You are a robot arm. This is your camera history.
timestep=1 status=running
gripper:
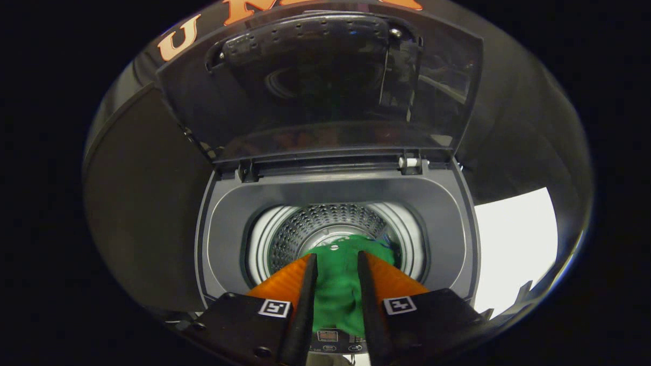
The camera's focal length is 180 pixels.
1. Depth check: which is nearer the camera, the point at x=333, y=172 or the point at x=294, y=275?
point at x=294, y=275
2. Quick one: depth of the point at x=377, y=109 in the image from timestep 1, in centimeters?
17.2
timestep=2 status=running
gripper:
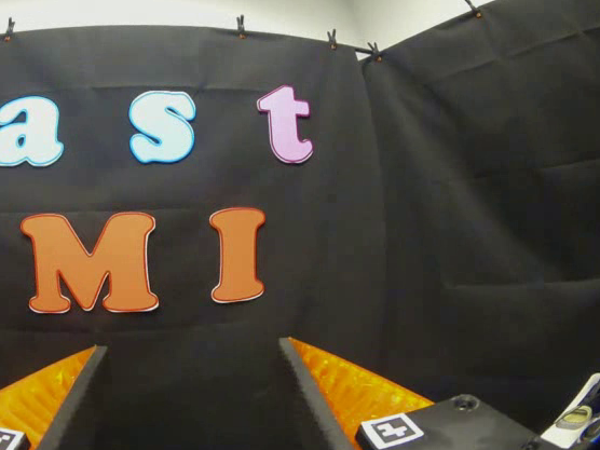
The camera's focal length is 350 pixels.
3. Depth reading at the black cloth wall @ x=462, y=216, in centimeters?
109.1
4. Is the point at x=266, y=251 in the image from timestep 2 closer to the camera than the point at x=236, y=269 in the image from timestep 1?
No.
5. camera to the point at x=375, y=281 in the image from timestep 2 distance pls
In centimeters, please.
120.9
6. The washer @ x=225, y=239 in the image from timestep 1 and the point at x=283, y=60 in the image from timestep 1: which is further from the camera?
washer @ x=225, y=239 in the image from timestep 1
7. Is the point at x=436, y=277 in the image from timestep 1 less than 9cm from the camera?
No.
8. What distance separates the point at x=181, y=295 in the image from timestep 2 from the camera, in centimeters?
94.1
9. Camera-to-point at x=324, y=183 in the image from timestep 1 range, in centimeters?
22.4
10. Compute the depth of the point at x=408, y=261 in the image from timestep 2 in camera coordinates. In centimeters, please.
120.3
